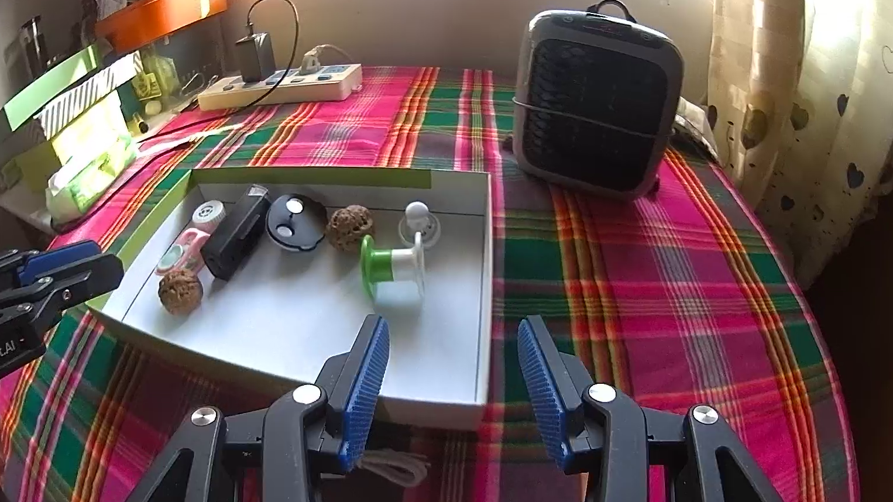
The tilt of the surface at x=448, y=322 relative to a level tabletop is 3 degrees.
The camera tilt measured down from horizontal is 46 degrees.
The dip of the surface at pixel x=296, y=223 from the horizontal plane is 30 degrees.
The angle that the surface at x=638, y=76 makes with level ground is 84 degrees.
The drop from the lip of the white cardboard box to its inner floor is 3.5 cm.
